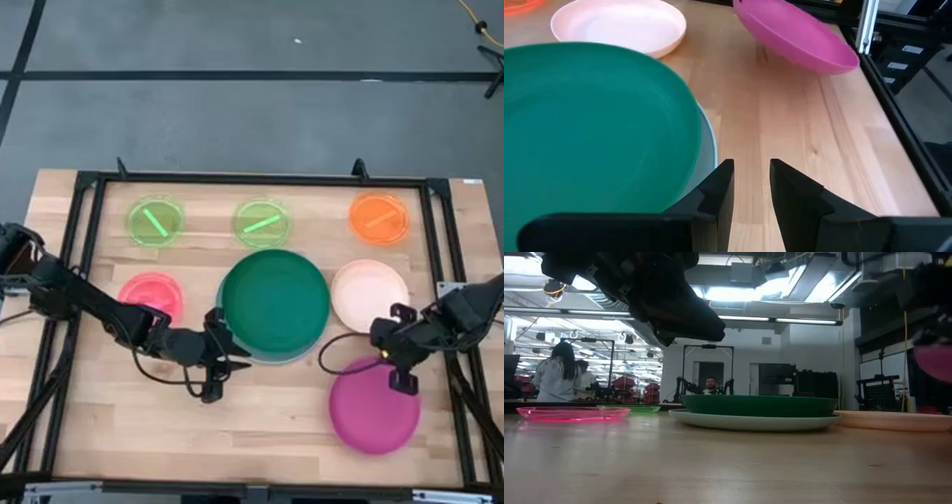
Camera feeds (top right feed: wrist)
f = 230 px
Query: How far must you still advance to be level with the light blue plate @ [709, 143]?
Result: 10.4 cm
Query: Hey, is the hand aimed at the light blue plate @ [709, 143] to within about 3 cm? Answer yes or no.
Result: No
